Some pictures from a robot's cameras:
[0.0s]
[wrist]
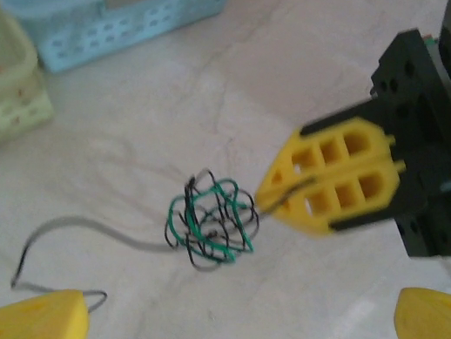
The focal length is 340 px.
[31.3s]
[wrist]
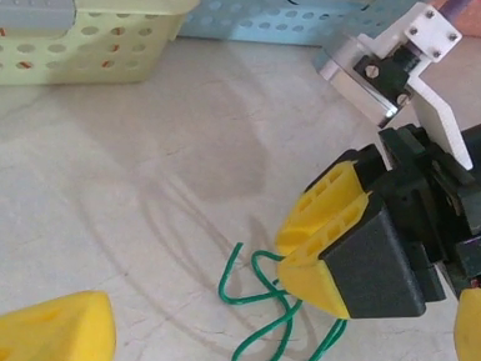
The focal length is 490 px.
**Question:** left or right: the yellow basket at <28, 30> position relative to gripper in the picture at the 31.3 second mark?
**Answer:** left

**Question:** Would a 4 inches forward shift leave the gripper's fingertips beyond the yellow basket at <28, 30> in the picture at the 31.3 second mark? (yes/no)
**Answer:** no

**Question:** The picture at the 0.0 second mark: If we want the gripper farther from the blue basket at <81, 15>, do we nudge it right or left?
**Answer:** right

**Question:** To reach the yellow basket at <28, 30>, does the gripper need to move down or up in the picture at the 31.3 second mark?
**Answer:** up

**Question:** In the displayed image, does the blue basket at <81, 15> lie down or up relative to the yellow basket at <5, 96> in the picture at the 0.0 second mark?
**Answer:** up

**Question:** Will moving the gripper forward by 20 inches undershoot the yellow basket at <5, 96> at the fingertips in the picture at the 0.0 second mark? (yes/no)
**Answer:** no

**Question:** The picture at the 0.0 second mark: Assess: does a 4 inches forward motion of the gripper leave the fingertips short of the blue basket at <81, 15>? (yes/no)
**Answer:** yes

